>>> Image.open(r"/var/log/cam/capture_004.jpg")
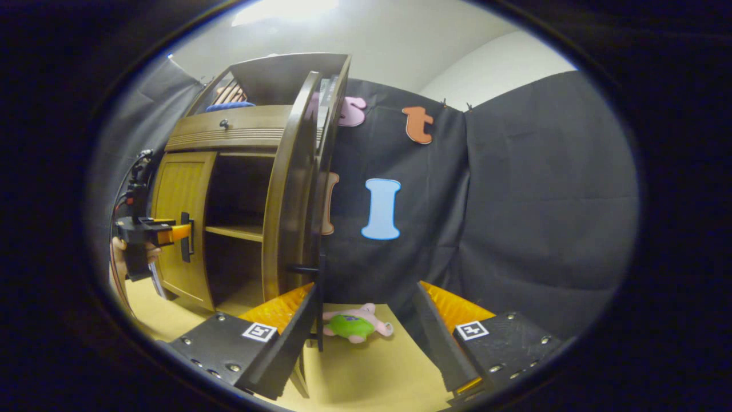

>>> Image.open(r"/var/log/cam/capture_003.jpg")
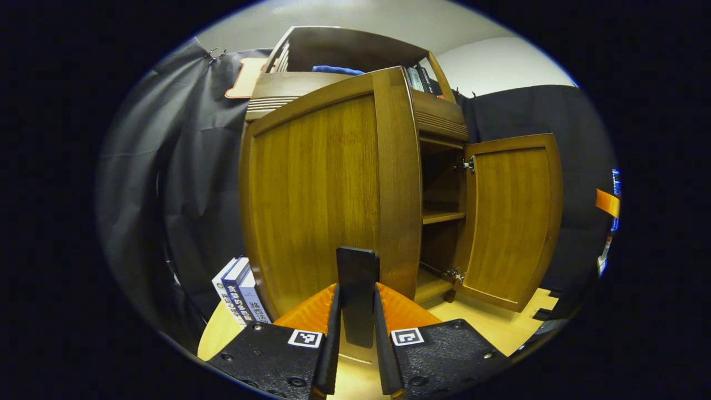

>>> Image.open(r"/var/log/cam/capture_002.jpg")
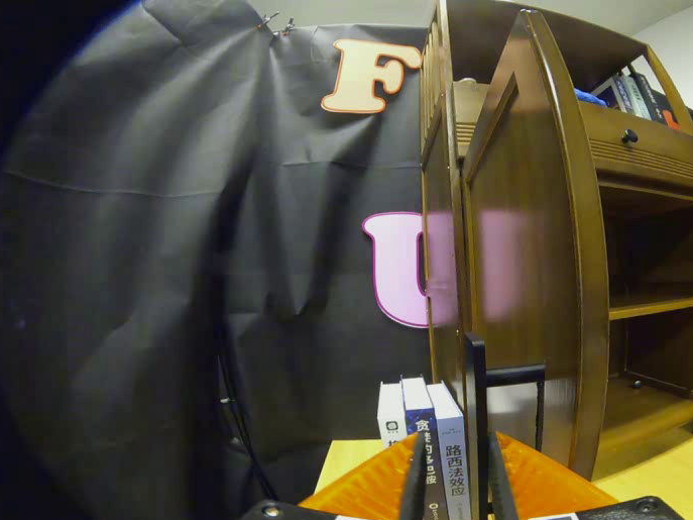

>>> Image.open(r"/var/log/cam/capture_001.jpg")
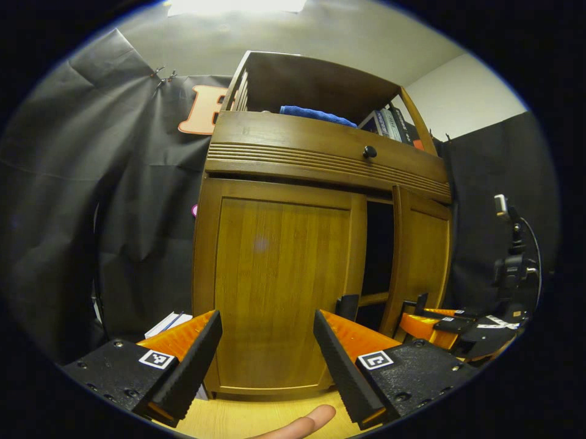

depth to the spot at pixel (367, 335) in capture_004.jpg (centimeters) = 44.4
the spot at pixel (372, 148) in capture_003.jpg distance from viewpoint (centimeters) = 13.9
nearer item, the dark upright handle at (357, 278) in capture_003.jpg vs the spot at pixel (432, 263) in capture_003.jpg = dark upright handle at (357, 278) in capture_003.jpg
